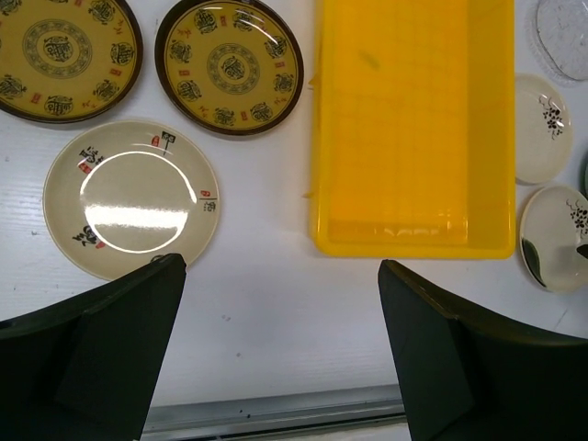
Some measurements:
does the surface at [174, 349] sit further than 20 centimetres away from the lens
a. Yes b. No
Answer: a. Yes
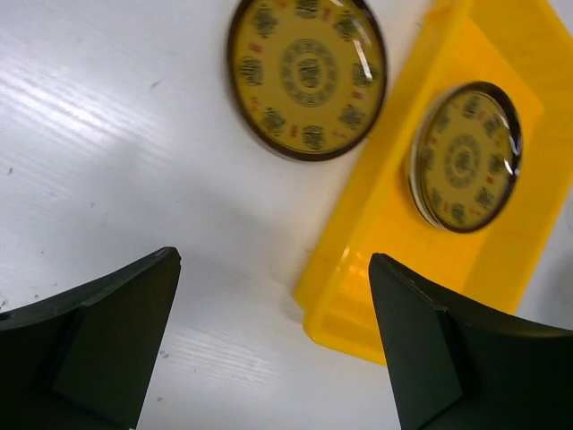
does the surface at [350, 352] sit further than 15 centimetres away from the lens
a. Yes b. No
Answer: a. Yes
